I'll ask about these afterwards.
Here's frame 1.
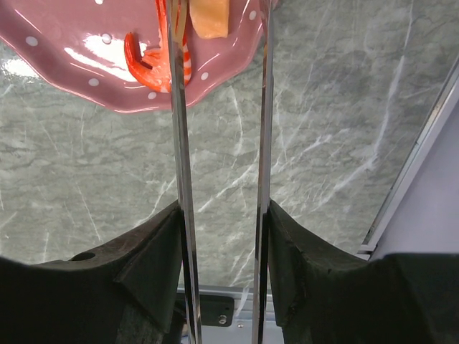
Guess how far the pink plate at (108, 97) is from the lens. 21.0 centimetres
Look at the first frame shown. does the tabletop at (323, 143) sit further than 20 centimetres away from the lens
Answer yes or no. Yes
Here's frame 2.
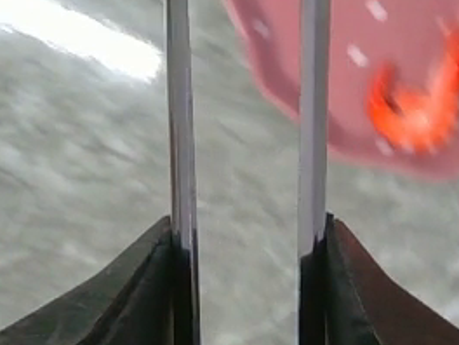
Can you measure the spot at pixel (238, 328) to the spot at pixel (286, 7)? 19.7 centimetres
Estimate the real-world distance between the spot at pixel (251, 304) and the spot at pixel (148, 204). 8.5 centimetres
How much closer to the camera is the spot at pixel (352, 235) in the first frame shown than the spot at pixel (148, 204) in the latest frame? 8.2 centimetres
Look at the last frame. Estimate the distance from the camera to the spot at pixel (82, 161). 40.2 centimetres
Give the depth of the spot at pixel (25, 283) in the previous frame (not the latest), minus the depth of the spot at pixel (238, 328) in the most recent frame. -38.0 centimetres
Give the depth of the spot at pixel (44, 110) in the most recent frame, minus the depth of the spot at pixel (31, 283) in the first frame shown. 35.2 centimetres
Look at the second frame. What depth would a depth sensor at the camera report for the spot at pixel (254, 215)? 39.2 centimetres
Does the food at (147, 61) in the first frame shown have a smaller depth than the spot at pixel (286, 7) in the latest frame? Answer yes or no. Yes
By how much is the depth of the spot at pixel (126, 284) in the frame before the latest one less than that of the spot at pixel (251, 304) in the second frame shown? 34.5 centimetres
